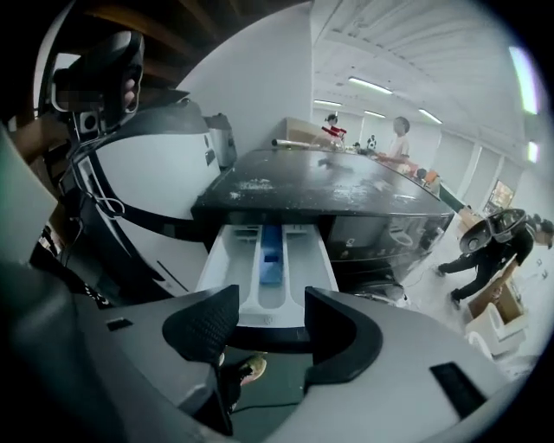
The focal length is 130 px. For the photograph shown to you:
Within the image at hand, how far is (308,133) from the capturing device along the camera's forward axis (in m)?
1.10

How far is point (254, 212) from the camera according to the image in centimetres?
16.6

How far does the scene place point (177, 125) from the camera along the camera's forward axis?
277 millimetres

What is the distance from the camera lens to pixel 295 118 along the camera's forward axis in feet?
3.90

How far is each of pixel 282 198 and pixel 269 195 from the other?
0.02 metres

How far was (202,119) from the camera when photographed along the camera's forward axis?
0.42 meters

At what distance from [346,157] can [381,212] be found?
437 mm

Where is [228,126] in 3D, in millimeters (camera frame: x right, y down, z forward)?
(-399, -775, 907)

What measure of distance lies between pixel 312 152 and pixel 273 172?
35.4 cm

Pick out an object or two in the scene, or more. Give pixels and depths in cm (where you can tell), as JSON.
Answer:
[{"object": "drawer", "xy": [270, 260]}, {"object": "washing machine", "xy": [329, 186], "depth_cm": 22.4}]

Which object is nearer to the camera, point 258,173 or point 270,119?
point 258,173

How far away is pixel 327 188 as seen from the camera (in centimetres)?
21.8

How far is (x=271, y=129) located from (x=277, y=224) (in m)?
1.48

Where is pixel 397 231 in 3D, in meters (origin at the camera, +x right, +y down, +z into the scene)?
(0.199, 0.018, 0.168)

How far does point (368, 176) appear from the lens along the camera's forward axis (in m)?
0.29

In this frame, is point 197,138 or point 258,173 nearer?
point 258,173

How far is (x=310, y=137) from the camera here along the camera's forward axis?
109.8 cm

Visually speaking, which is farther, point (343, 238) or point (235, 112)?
point (235, 112)
